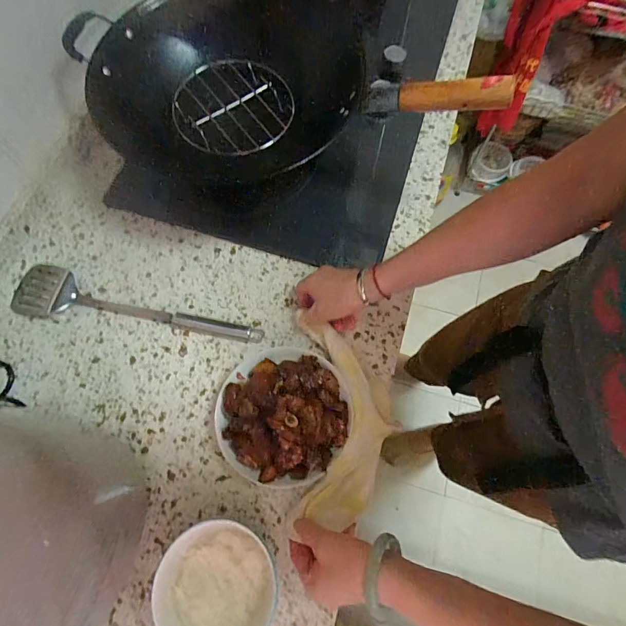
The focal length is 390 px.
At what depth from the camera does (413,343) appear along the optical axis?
1.28 metres

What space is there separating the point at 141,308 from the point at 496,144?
1471 mm

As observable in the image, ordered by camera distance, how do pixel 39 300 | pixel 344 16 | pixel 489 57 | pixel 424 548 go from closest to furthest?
pixel 39 300
pixel 344 16
pixel 489 57
pixel 424 548

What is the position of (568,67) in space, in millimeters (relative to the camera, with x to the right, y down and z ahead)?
(744, -716, 1127)

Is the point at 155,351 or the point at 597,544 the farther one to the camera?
the point at 155,351

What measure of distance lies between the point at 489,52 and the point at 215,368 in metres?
1.07

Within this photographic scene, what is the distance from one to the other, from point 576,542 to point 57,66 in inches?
35.05

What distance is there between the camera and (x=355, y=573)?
353 mm

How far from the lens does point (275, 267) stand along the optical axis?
580 mm

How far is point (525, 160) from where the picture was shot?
1.48 metres

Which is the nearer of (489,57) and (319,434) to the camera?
(319,434)

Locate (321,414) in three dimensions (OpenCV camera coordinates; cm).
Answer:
(1.0, 11.9, 45.3)

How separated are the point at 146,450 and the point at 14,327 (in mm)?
265

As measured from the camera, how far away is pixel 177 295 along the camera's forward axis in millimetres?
566

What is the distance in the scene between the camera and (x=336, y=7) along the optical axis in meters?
0.76

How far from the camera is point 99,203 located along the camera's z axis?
61.5 centimetres

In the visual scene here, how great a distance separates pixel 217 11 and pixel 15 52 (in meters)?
0.28

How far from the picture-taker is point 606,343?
274 millimetres

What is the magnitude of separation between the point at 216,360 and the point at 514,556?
1092 mm

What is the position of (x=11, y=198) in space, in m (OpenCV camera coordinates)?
(-0.440, -0.167, 0.564)

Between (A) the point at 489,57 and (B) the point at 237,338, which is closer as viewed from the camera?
(B) the point at 237,338

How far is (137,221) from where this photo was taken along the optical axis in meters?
0.61

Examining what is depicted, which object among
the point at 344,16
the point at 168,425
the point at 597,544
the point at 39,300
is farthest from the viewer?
the point at 344,16
